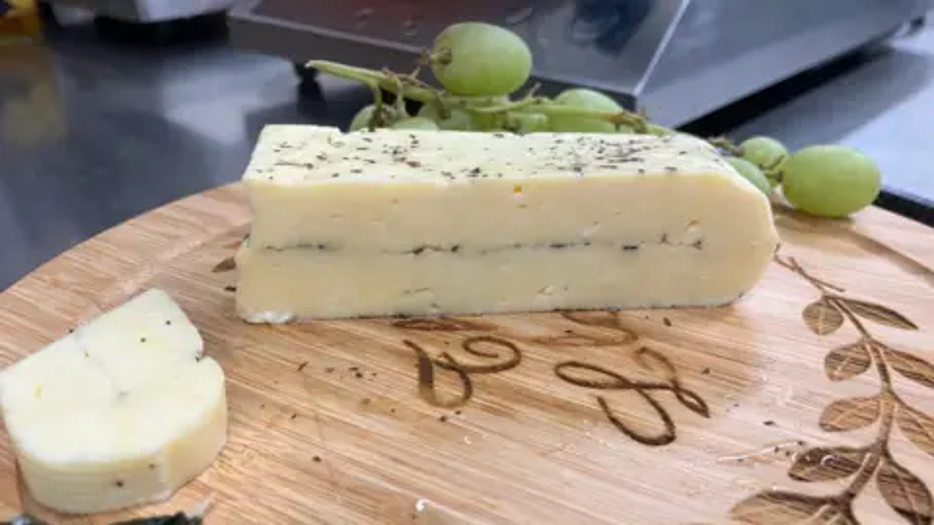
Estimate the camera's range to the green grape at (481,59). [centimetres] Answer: 35.7
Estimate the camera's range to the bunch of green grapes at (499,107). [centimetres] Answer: 36.0
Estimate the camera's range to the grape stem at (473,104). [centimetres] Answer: 36.6
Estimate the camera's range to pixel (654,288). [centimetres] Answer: 34.5
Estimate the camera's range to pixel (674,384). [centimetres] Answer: 31.6
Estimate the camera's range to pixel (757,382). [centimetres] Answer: 31.7
